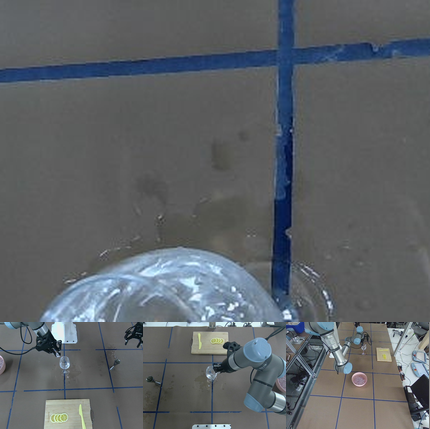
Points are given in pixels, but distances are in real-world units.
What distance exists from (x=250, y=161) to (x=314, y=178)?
0.039 metres

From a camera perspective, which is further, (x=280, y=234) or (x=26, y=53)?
(x=26, y=53)

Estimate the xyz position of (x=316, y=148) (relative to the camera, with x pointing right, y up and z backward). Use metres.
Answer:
(0.057, 0.007, -0.384)

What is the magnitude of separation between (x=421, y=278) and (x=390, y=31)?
0.136 meters

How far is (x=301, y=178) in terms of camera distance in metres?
0.384

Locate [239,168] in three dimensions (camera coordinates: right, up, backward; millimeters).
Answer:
(14, -5, -396)

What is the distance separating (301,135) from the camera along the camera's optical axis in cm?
38.7

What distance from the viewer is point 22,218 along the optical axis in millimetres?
437

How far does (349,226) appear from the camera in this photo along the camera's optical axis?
1.222 ft

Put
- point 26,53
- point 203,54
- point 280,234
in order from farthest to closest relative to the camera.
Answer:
1. point 26,53
2. point 203,54
3. point 280,234

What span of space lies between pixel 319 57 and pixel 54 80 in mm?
178

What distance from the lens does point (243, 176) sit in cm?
39.4

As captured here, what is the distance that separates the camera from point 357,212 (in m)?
0.372

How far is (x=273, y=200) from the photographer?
38.7 cm

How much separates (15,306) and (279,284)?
178 millimetres

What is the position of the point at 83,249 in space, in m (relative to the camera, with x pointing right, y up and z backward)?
(-0.085, -0.058, -0.420)

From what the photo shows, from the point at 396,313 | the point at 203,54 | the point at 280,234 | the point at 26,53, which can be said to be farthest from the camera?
the point at 26,53

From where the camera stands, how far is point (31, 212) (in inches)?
17.15

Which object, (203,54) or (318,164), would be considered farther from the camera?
(203,54)

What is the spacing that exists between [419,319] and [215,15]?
21.3cm

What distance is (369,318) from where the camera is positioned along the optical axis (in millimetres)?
363

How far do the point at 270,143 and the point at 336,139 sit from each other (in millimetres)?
38

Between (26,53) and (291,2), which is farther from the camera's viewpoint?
(26,53)
